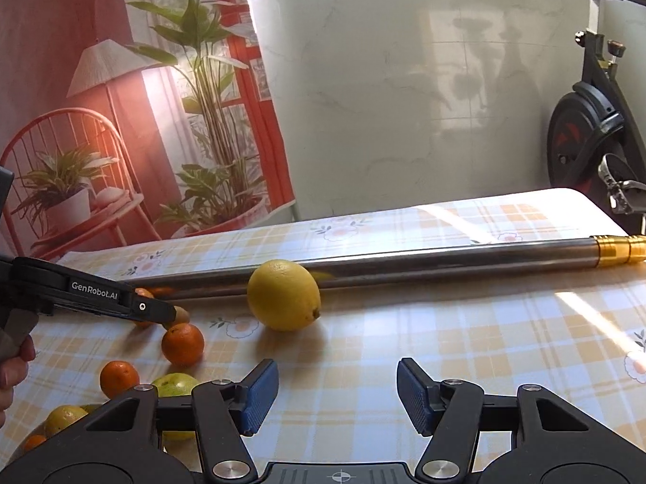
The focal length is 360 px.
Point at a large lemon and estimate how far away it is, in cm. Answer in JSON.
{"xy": [282, 294], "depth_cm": 26.3}
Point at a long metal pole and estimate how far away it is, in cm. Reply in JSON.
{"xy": [606, 251], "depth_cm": 25.8}
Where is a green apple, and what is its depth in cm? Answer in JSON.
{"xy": [177, 384], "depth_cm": 21.2}
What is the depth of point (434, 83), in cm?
113.3
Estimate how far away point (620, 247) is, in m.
0.26
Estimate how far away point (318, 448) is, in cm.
20.2
